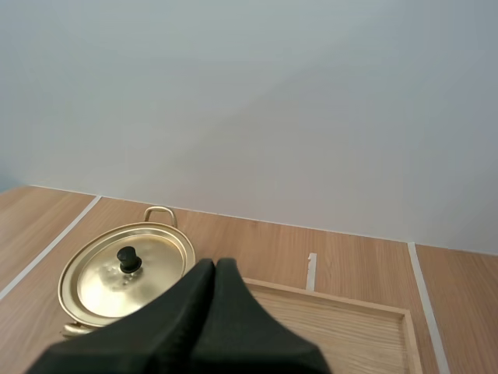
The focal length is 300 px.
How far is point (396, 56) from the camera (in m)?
0.36
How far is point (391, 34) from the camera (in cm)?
34.7
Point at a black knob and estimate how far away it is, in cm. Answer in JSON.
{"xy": [130, 261], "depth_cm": 37.8}
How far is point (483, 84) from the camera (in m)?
0.36
